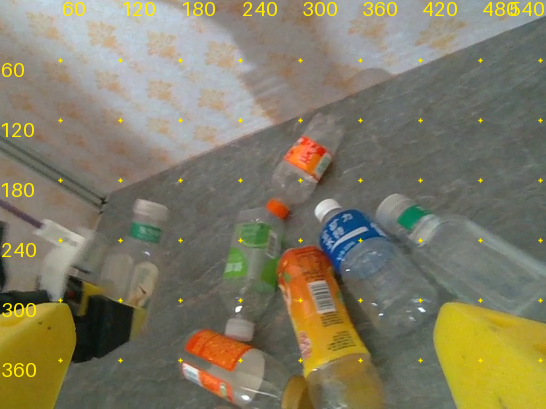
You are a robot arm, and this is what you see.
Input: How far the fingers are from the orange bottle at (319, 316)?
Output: 27.3 centimetres
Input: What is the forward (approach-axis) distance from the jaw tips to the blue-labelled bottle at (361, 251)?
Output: 21.8 centimetres
